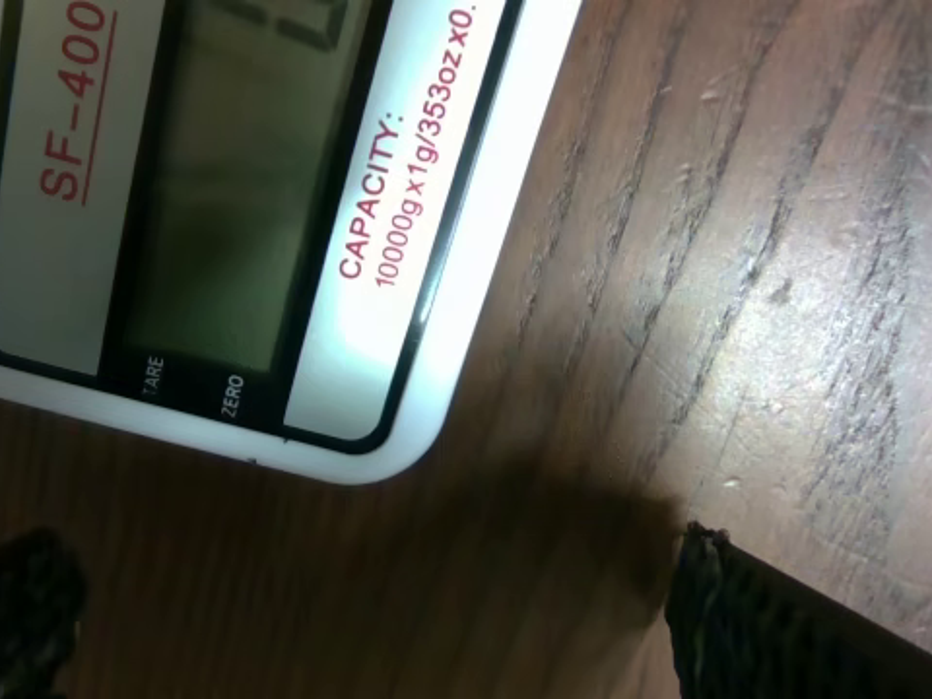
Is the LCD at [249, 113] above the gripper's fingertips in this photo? Yep.
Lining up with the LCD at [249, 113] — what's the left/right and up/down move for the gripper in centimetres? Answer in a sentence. Adjust 1.4 centimetres left and 6.5 centimetres up.
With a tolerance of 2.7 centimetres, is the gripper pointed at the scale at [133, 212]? Nope
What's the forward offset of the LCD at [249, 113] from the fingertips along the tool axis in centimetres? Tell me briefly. The LCD at [249, 113]: 0.7 centimetres.
